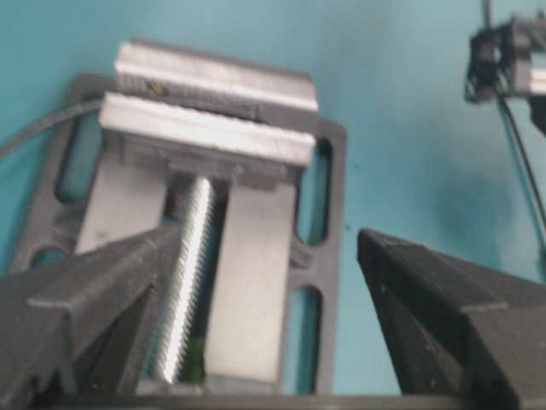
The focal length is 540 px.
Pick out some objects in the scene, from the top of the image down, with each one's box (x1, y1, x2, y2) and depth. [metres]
black cable: [497, 95, 546, 233], 0.363 m
black cable: [0, 98, 102, 161], 0.265 m

